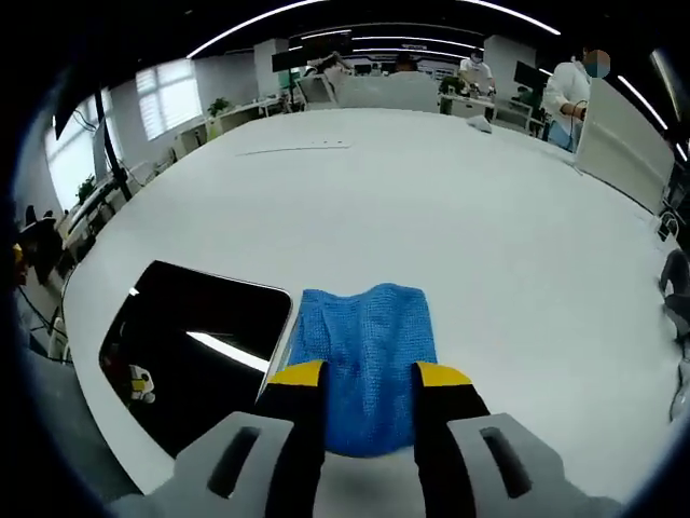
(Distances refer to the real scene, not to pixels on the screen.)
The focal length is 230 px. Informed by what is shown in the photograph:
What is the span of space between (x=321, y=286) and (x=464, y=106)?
9.124 feet

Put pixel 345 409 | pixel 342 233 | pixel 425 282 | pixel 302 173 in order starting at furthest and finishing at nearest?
1. pixel 302 173
2. pixel 342 233
3. pixel 425 282
4. pixel 345 409

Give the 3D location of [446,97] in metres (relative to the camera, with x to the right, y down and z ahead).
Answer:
(1.012, -1.885, 1.935)

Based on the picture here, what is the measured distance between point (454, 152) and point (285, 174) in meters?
0.322

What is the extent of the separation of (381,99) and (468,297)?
3.579 feet

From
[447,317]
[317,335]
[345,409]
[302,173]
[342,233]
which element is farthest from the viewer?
[302,173]

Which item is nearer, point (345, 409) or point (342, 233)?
point (345, 409)

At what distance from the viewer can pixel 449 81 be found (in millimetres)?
2118

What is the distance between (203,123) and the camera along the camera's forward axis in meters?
2.906

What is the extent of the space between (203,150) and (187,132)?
4.561 m

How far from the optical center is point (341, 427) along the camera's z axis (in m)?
0.091

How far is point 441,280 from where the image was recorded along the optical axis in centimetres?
16.9

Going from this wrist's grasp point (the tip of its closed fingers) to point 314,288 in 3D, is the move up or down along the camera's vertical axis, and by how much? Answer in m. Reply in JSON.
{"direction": "up", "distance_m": 0.036}

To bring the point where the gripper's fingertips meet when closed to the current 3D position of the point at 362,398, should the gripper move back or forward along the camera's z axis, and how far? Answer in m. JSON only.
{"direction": "back", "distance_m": 0.031}

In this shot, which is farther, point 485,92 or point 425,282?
point 485,92

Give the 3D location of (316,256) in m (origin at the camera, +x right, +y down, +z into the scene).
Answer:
(-0.036, -0.006, 0.193)

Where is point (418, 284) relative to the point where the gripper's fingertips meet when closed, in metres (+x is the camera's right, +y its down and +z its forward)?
(0.035, -0.039, 0.040)

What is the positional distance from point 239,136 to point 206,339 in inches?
31.58

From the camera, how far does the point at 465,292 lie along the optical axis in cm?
15.8

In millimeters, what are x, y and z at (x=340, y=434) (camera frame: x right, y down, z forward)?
(-9, 85, 89)

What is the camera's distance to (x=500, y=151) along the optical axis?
42.7cm

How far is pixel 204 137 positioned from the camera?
11.245 ft

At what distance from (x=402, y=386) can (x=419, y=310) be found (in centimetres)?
4.9

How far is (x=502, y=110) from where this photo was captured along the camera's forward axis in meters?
1.900

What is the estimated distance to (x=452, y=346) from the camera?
0.130 m

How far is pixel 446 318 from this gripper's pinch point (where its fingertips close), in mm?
55

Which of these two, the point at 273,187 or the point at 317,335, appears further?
the point at 273,187
